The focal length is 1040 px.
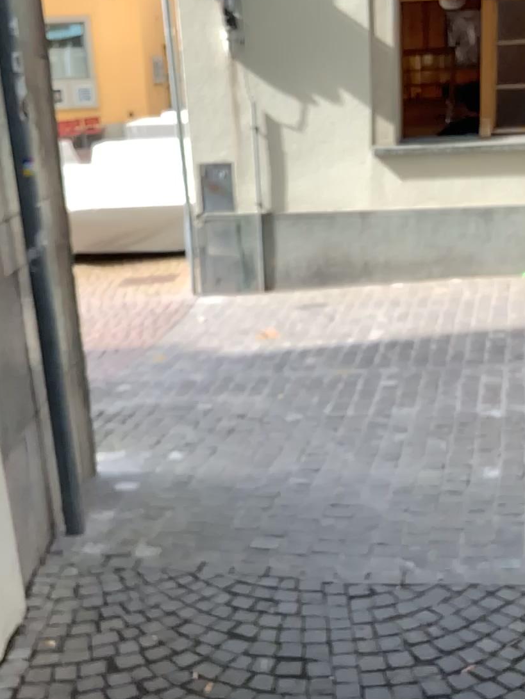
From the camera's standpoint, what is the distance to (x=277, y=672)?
9.69ft

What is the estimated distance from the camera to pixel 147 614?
3336 mm

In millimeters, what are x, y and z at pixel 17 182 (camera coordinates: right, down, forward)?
(-859, -583, 3727)

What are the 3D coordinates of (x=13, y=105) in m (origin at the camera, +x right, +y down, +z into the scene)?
(-0.84, -0.82, 3.61)

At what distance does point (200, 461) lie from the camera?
483 cm

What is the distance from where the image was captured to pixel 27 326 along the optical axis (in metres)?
3.81

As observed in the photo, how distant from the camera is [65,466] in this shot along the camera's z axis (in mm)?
4214

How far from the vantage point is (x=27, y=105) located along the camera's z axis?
370 cm

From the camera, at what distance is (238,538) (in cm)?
394

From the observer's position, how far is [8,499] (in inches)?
135

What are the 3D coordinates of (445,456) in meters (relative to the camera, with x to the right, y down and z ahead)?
(0.84, 0.49, 4.71)

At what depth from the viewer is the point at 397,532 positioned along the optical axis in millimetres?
3905
